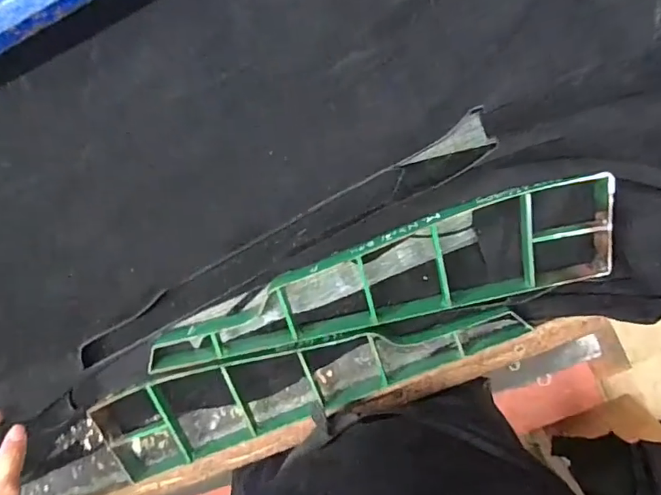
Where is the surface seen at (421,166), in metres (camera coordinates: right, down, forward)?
(0.087, -0.078, 0.466)

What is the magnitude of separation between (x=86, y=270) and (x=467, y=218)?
412mm

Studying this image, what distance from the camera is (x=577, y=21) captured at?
0.426m

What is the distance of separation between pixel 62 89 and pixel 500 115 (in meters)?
0.438

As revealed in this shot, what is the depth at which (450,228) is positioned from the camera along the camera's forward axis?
487 mm

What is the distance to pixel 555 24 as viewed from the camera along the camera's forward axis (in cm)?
43.2

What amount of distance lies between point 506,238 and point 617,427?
3.800 feet

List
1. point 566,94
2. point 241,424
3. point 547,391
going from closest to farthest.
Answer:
point 566,94
point 241,424
point 547,391

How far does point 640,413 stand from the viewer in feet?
4.394

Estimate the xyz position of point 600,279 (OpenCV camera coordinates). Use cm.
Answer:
(26.7, 3.1, 48.4)

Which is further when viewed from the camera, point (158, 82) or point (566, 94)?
point (158, 82)

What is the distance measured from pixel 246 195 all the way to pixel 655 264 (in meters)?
0.410

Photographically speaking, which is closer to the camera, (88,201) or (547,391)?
(88,201)

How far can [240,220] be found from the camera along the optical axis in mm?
520

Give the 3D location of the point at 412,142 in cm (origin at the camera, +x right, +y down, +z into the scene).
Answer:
(8.1, -10.3, 48.0)

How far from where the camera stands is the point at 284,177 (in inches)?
19.91

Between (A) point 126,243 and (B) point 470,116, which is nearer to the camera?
(B) point 470,116

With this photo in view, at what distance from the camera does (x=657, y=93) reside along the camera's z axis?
435 mm

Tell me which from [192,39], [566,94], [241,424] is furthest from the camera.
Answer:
[241,424]

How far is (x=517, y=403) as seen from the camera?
57.18 inches

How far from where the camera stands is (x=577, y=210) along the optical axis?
1.559 feet

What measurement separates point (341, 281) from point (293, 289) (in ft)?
0.168

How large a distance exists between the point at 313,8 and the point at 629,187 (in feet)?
1.125
